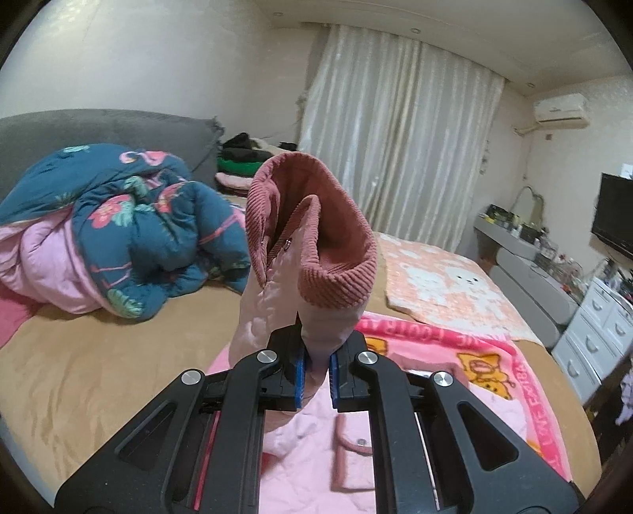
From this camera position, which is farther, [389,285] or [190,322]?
[389,285]

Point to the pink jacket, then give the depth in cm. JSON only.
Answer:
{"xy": [317, 443], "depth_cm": 31.0}

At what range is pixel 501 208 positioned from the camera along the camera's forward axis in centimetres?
234.9

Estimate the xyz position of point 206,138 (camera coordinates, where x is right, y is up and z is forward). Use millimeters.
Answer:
(-854, 888, 1621)

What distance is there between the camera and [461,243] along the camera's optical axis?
8.536 ft

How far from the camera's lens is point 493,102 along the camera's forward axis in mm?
1886

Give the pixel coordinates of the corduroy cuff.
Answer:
[336,277]

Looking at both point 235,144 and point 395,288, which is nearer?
point 395,288

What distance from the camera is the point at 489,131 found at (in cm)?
204.1

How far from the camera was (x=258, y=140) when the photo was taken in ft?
6.877

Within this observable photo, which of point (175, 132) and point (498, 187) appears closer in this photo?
point (175, 132)

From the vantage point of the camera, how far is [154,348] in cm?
45.2

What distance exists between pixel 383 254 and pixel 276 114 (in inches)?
84.62

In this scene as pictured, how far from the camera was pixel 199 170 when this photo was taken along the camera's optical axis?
160.1 cm

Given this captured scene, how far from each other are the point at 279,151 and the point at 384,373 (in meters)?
2.421

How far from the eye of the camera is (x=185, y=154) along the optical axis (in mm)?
1418

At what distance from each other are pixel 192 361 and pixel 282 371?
20.07 inches

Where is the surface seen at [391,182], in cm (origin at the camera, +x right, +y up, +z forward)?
(81.4, 75.4, 247.8)

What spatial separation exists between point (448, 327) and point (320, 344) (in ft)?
2.725
